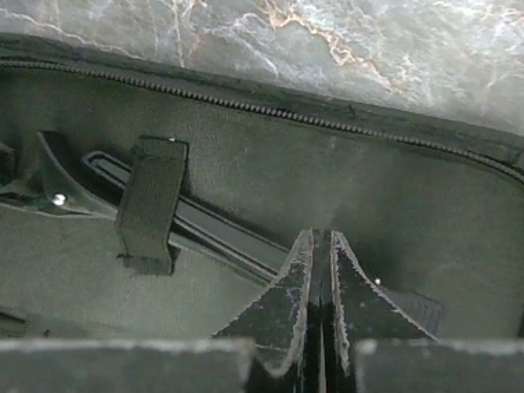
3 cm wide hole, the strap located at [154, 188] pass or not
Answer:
Yes.
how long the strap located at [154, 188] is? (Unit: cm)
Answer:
4.4
